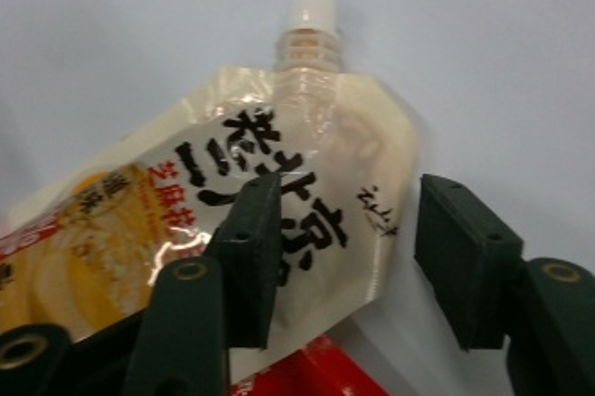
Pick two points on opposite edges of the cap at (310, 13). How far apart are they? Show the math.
Physical size ~ 1.5 cm
Edges: (289, 13), (336, 13)
Apparent size = 336 - 289 = 47 px
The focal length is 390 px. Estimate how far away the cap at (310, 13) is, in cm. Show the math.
Depth = focal length * physical size / apparent size = 390 * 1.5 / 47 = 12.4 cm
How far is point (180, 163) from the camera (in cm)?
12.6
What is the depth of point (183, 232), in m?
0.109
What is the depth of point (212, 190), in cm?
11.9
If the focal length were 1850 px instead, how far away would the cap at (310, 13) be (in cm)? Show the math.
Depth = focal length * physical size / apparent size = 1850 * 1.5 / 47 = 59.0 cm
